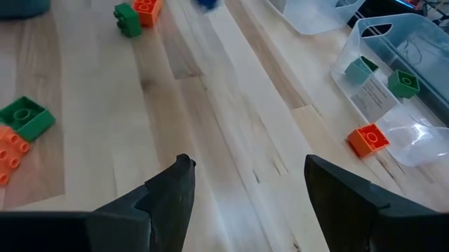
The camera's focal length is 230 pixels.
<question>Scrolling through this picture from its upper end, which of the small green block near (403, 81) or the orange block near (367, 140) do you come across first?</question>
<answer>the small green block</answer>
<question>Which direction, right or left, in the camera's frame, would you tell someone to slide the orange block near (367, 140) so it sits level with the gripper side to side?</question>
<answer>left</answer>
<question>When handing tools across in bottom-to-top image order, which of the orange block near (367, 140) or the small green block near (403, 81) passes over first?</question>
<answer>the orange block</answer>
